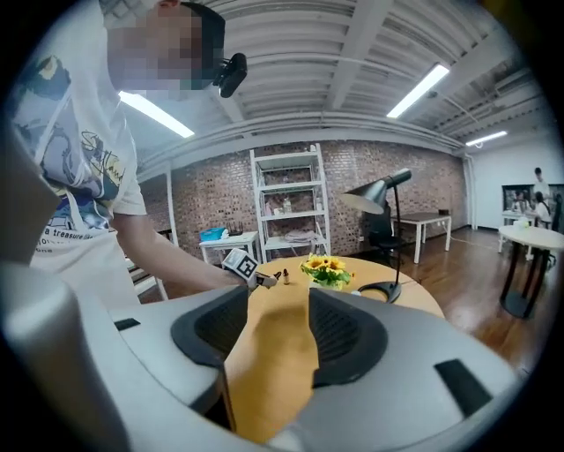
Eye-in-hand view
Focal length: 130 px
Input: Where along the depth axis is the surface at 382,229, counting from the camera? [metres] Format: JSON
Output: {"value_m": 1.964}
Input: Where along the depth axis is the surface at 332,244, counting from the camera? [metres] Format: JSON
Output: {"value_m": 2.467}
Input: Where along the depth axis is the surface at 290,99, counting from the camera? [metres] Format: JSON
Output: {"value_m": 1.854}
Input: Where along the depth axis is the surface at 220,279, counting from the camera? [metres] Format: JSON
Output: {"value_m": 0.335}
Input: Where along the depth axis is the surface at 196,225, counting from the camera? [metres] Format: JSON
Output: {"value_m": 2.667}
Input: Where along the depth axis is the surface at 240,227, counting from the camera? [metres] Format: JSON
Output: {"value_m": 2.597}
